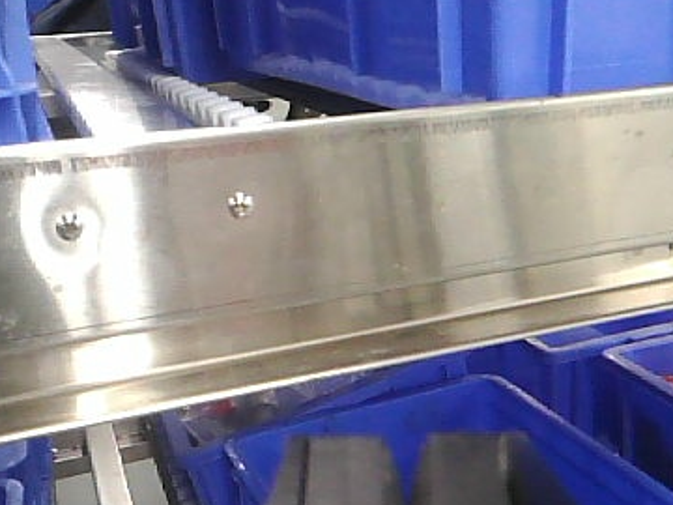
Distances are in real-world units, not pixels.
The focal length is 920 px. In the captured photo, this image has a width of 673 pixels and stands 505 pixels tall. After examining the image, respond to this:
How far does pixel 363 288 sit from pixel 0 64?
0.513 ft

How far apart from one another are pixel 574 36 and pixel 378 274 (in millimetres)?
128

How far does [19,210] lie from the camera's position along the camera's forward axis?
302mm

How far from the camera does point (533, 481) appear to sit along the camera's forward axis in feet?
0.334

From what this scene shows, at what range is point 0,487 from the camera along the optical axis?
0.851m

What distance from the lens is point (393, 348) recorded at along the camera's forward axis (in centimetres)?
35.7

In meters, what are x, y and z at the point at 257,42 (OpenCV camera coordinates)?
(-0.058, -0.154, 0.679)

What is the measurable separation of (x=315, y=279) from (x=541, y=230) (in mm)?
94

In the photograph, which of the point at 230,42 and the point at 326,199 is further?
the point at 230,42

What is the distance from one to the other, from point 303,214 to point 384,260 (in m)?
0.037

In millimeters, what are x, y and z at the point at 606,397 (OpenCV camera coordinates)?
(299, 161, 1010)

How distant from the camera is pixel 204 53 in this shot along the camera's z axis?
0.828 meters

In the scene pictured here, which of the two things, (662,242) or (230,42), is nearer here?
(662,242)

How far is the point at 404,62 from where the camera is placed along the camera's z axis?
1.456 ft

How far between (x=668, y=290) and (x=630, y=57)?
10.1cm

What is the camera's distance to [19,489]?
0.847 m

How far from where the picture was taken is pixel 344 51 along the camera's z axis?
1.717 ft

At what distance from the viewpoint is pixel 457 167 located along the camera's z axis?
1.140 ft

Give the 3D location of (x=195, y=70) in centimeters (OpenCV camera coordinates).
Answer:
(-12.5, -16.2, 83.3)

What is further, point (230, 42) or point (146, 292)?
point (230, 42)

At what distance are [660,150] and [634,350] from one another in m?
0.684
